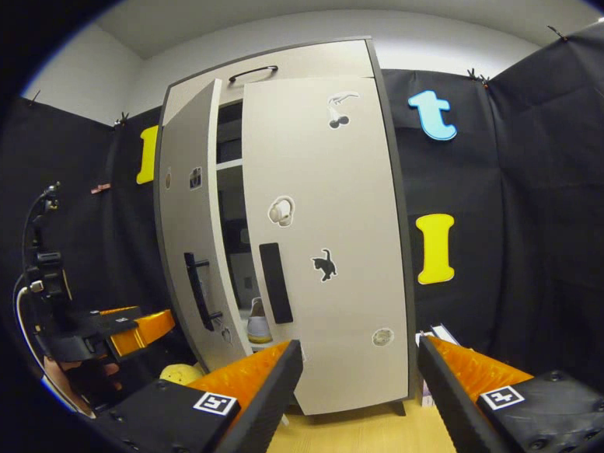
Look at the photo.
<question>If I drew a straight line from the cat sticker at [322, 264] to the shoe cabinet at [290, 224], how long would it be? Use metres. A rough figure will do.</question>
<answer>Best guess: 0.09 m.</answer>
<question>Need depth of the spot at [264, 180] from the camera. Use metres. A rough figure will do.</question>
<answer>Depth: 0.40 m.</answer>
<question>What's the camera's distance to the shoe cabinet at [290, 224]? Use metres. A rough figure will do.</question>
<answer>0.40 m or so.</answer>
<question>Which one is more in the foreground, the spot at [423, 322] or the cat sticker at [322, 264]?</question>
<answer>The cat sticker at [322, 264], I think.</answer>
<question>Compare the depth of the spot at [304, 211] and the spot at [228, 238]. Which is farther?</question>
<answer>the spot at [228, 238]</answer>
